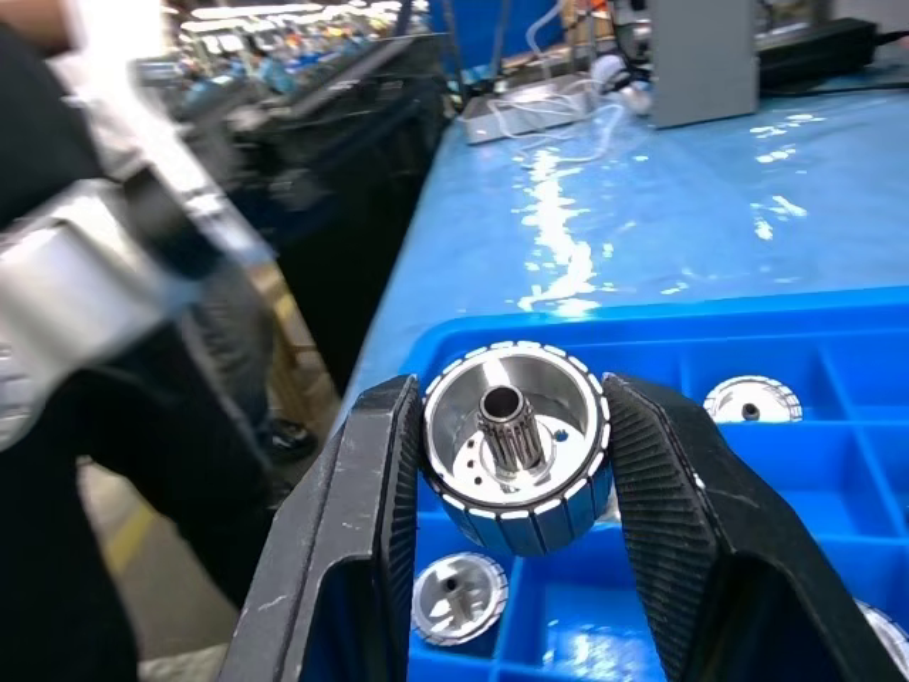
**Question:** Please work out how wide the metal rollers is. Answer in a sentence.
**Answer:** It's about 1 in across.

